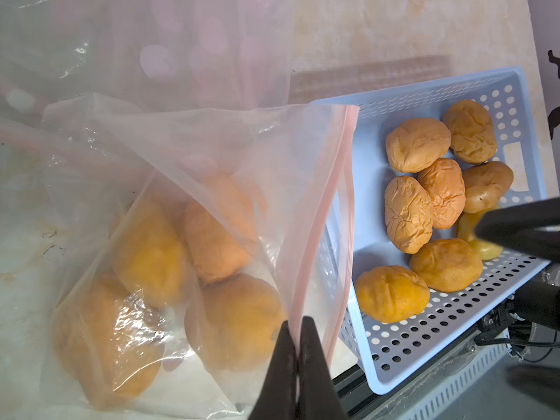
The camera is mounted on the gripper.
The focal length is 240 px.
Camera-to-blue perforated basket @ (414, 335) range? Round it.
around 10 inches

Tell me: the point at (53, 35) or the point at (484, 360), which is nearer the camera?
the point at (53, 35)

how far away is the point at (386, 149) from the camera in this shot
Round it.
around 12 inches

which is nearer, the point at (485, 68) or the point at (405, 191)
the point at (405, 191)

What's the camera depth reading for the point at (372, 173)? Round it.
around 12 inches

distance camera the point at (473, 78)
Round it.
around 10 inches

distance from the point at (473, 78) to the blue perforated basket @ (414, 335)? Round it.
around 11 inches

